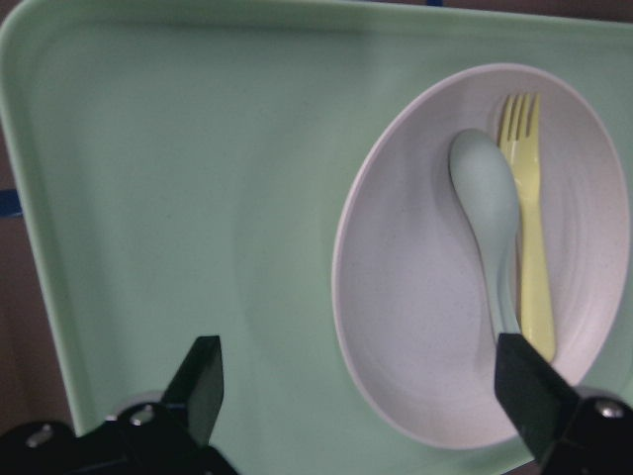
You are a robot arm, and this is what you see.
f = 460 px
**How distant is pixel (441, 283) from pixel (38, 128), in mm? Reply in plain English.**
Around 203 millimetres, point to point.

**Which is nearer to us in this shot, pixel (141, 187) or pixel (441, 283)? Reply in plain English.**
Closer: pixel (141, 187)

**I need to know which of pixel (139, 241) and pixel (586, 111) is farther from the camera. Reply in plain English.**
It's pixel (586, 111).

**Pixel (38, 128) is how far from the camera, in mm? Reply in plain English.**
172 millimetres from the camera.

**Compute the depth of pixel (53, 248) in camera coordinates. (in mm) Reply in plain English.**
It's roughly 178 millimetres from the lens.

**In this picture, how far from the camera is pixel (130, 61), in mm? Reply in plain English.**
I'd say 180 millimetres.

